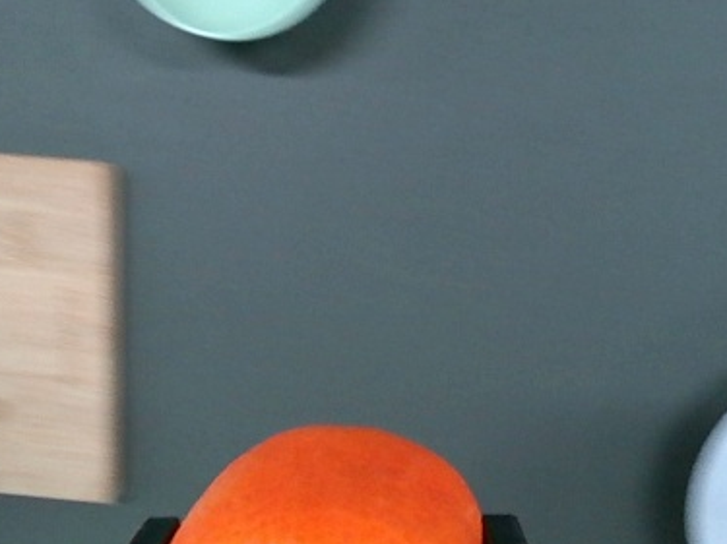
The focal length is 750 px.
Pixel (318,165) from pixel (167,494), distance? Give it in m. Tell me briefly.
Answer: Estimated: 0.259 m.
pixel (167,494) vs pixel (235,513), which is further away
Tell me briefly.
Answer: pixel (167,494)
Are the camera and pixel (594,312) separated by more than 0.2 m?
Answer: yes
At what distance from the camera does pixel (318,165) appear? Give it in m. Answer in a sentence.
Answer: Pixel (318,165) sits about 0.492 m away.
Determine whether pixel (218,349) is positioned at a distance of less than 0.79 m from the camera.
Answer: yes
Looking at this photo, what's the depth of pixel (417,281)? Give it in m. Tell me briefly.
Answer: Around 0.498 m.
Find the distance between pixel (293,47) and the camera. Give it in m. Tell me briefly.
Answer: Somewhere near 0.482 m.
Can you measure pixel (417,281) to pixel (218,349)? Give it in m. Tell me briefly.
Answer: Around 0.145 m, point to point.
